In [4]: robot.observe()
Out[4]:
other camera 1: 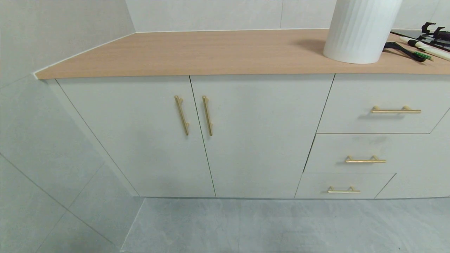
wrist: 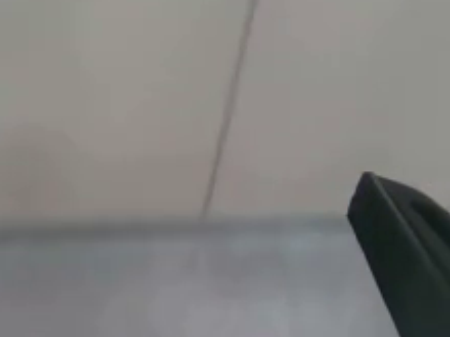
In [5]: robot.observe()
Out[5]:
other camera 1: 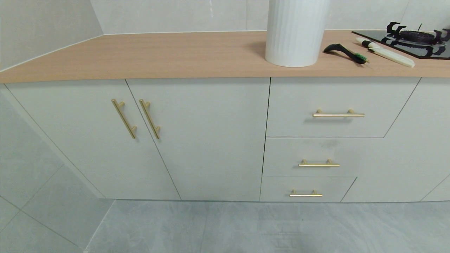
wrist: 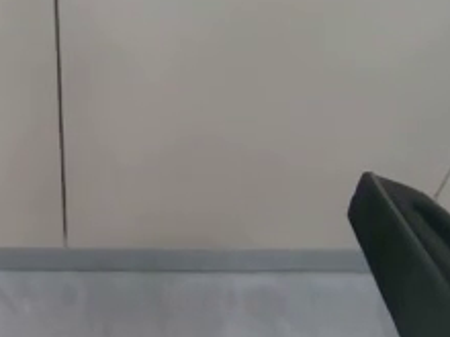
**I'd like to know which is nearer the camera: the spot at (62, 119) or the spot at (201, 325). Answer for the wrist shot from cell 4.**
spot at (62, 119)

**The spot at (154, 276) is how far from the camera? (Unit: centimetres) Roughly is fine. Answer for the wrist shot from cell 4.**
88

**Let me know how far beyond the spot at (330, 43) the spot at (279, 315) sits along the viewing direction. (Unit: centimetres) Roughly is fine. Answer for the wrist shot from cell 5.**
23

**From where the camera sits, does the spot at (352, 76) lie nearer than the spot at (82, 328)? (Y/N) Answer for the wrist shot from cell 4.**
Y

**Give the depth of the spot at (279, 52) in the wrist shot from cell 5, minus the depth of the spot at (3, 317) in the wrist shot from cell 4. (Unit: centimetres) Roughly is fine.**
-17

